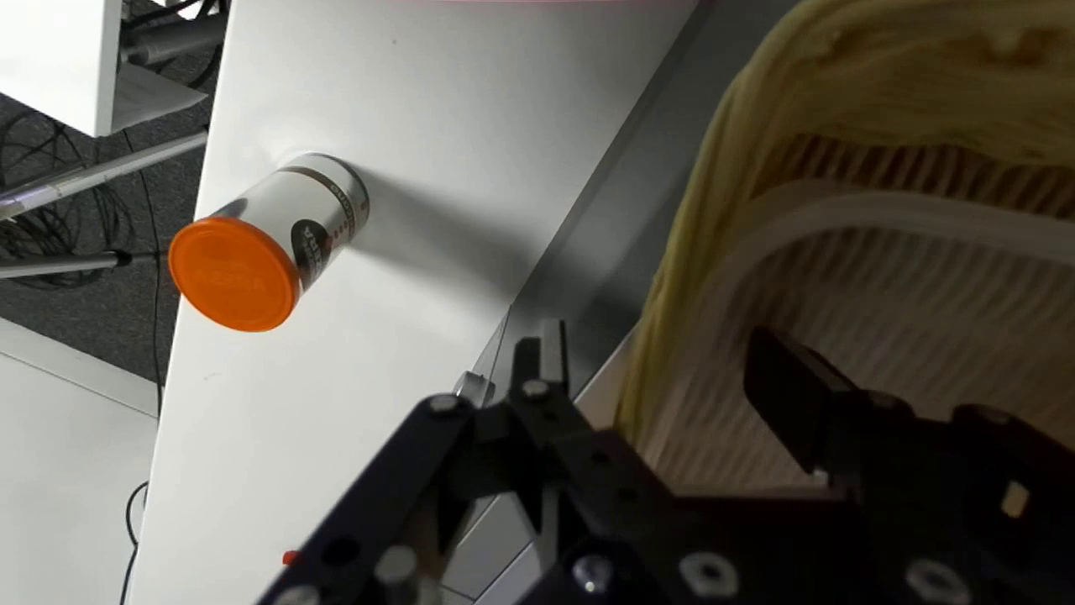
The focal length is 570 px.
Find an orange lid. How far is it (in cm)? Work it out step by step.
Location: (236, 273)
Opposite edges: (175, 239), (292, 307)
Apparent size = √((292 - 175)² + (307 - 239)²) = 135 px
Real size ≈ 7.5 cm
Depth = focal length · real size / apparent size = 570 · 7.5 / 135 = 31.7 cm
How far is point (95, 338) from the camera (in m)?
1.873
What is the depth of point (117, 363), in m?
1.921
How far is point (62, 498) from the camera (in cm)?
157.7
